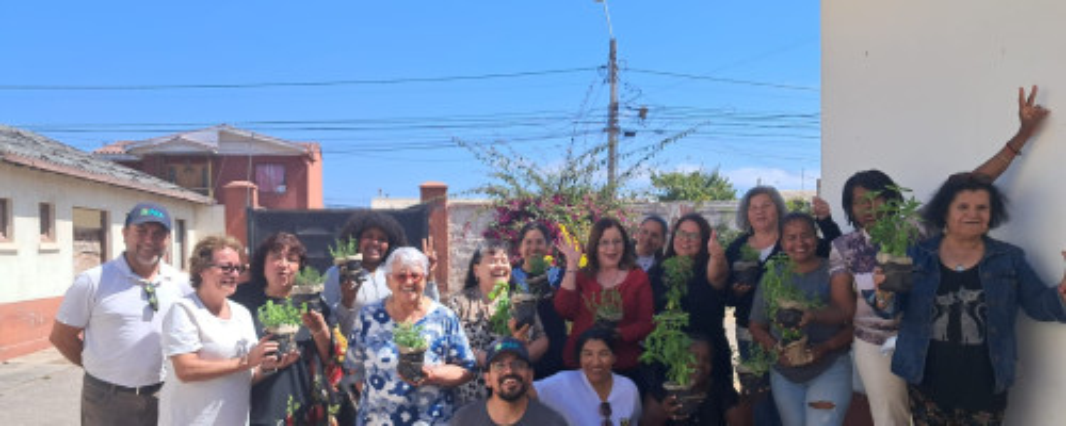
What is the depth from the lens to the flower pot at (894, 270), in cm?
322.5
